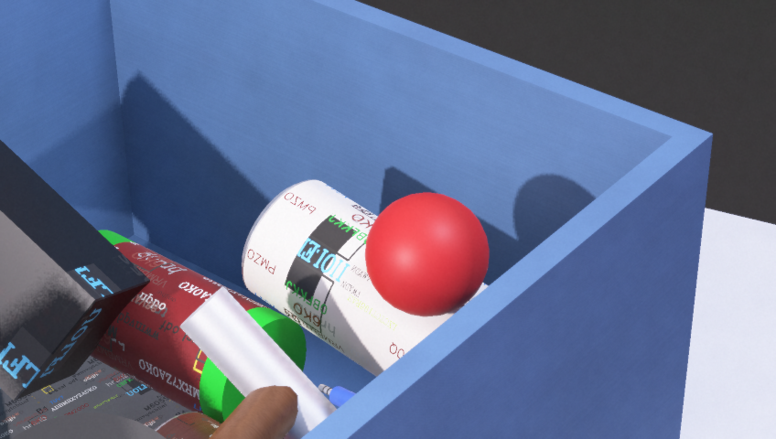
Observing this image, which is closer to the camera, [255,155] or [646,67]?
[255,155]

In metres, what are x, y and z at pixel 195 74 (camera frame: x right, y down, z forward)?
(-0.110, -0.083, 1.062)

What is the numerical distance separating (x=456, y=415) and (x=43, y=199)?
279 millimetres

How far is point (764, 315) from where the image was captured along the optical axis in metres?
1.108

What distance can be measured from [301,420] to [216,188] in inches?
11.59

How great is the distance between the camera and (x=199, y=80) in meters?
1.062

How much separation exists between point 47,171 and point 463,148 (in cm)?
27.5

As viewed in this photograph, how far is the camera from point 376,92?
3.194 feet

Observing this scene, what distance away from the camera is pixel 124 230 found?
3.827 feet

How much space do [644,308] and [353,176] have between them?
8.29 inches

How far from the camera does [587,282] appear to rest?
0.811 meters

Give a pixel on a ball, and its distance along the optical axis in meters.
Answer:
[426,254], 0.824 meters

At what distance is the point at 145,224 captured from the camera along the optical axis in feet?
3.814

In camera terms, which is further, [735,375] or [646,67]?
[646,67]

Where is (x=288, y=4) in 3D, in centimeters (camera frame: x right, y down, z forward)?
(-5.2, -11.4, 98.5)

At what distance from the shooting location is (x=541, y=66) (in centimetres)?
276.4

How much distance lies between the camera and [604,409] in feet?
2.873

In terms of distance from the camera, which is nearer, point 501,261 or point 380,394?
point 380,394
